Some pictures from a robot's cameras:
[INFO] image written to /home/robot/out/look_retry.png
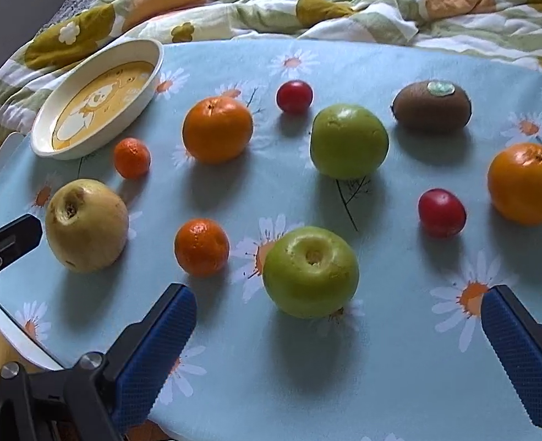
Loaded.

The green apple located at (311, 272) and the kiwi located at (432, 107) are 16.0 centimetres apart.
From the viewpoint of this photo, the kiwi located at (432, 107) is 22.3 centimetres away.
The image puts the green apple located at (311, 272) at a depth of 16.7 centimetres.
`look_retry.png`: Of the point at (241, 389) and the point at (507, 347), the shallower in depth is the point at (507, 347).
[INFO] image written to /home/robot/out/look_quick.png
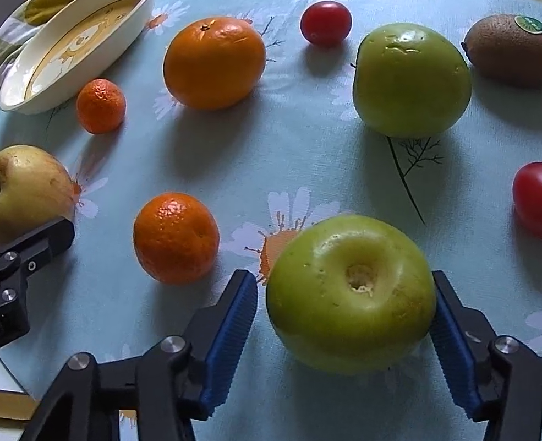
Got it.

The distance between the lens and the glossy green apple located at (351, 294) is 8.9 centimetres.
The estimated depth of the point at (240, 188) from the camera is 16.3 centimetres.
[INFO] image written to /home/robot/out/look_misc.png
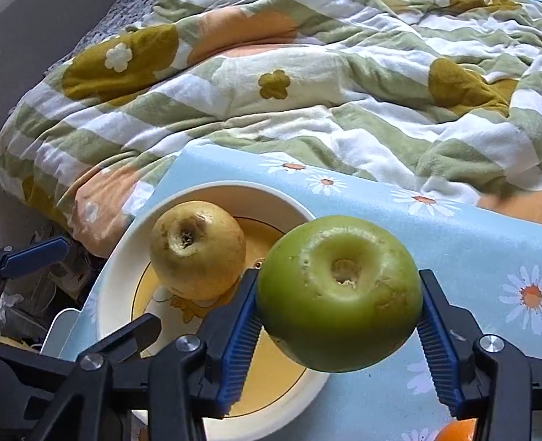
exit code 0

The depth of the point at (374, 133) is 51.6 centimetres.
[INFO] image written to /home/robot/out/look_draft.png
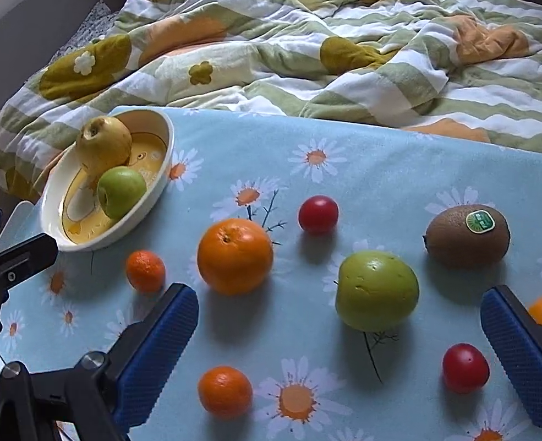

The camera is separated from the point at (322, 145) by 32.7 centimetres.
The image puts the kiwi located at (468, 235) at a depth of 20.3 centimetres.
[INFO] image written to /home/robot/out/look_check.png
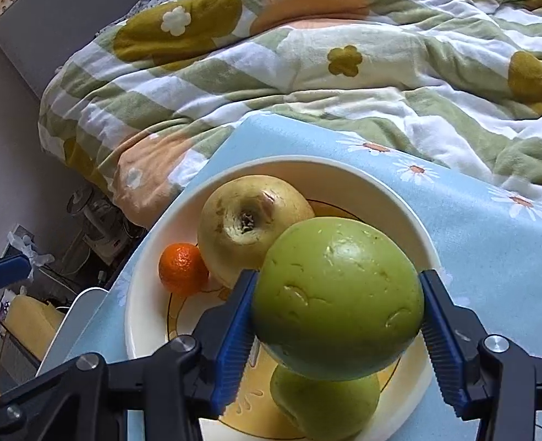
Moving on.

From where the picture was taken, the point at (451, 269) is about 19.1 centimetres away.
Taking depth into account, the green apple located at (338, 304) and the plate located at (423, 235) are 10.9 centimetres apart.
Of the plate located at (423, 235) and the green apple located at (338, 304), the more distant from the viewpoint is the plate.
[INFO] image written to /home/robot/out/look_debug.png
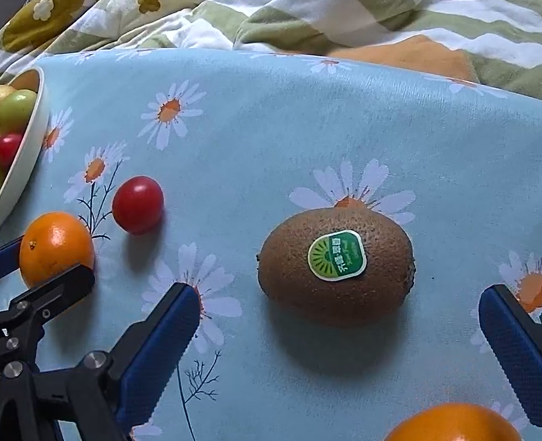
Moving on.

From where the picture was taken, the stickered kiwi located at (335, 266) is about 12.0 centimetres away.
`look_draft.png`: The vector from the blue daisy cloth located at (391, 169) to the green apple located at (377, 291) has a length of 14.2 centimetres.
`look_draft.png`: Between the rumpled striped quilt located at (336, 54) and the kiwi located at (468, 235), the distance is 58.2 centimetres.
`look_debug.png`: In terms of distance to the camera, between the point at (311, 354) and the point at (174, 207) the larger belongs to the point at (174, 207).
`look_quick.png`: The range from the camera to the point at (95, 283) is 16.4 centimetres.
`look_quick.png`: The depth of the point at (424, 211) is 13.5 centimetres.
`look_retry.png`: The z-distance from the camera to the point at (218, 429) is 17.7 centimetres.
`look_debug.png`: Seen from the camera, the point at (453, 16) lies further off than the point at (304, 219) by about 24.8 centimetres.
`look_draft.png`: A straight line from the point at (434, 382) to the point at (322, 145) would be 23.7 centimetres long.
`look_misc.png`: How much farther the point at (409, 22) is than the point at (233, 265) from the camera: 46.4 centimetres.
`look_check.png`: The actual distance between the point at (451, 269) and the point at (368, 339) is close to 13.7 centimetres.
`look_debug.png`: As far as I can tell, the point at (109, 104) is 25.4 centimetres from the camera.
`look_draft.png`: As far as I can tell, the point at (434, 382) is 19.0 centimetres from the camera.
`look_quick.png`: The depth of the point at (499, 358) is 6.3 centimetres.
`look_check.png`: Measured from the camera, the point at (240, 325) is 9.6 centimetres away.
